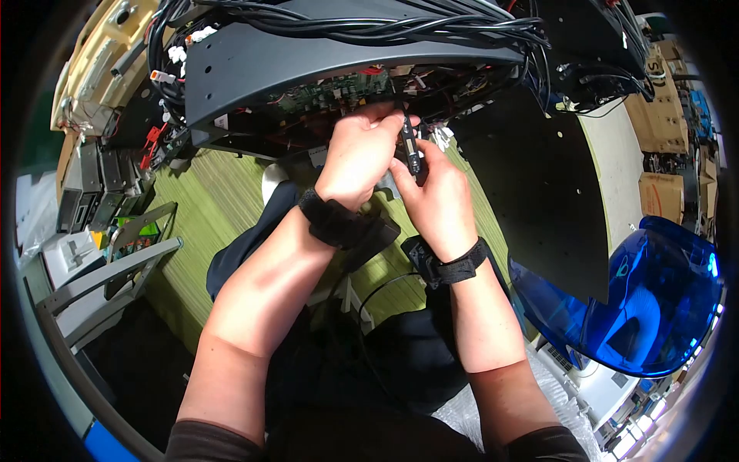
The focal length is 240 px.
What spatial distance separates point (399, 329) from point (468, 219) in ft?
0.862

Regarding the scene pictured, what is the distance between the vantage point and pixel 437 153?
239mm

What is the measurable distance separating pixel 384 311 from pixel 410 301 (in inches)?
4.14

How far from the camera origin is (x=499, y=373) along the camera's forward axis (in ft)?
0.773

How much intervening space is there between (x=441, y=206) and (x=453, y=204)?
0.044 feet

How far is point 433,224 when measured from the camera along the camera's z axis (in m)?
0.227

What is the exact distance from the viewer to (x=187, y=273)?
2.443ft

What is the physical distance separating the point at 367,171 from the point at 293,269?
0.106 m

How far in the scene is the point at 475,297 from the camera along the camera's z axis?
230mm

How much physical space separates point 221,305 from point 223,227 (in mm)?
664

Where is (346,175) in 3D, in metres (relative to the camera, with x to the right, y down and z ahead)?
(-0.023, -0.044, 0.192)

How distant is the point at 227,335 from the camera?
0.185m

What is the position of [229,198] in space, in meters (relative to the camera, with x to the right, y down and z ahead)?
(-0.501, -0.104, 0.703)

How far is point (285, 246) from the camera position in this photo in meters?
0.192

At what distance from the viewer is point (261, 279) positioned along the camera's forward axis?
18.9cm

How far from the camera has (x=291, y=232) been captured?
193 mm

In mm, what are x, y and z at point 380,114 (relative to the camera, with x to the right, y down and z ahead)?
(6, -126, 239)

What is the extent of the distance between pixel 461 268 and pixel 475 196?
0.270 metres
